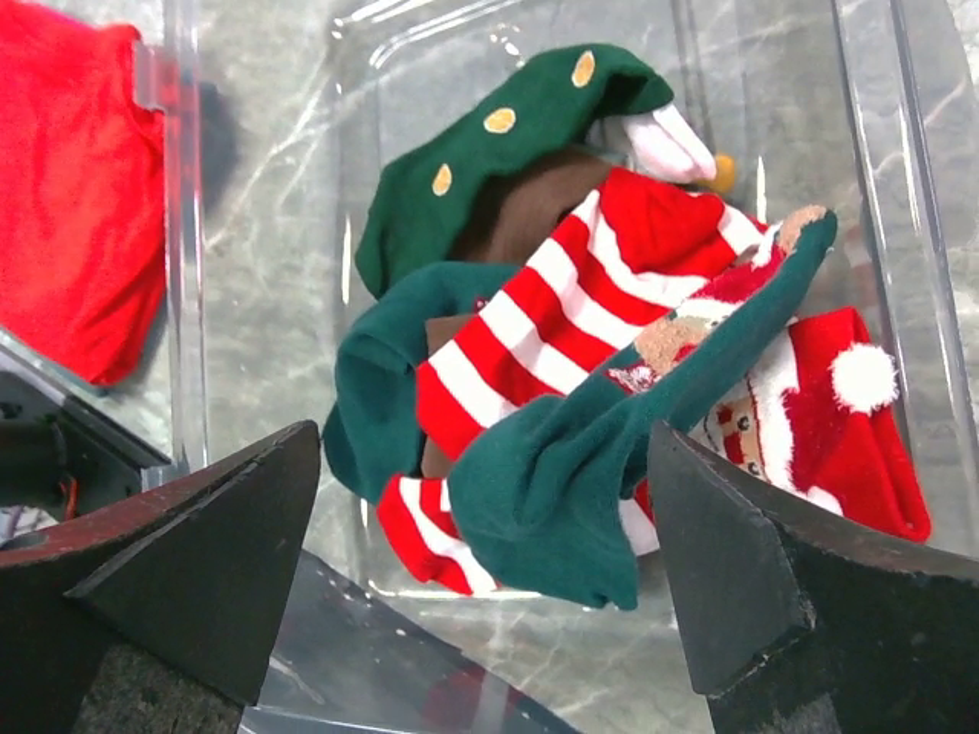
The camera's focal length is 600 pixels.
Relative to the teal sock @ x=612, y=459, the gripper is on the left.
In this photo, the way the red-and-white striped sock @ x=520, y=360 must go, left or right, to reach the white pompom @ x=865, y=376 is right.
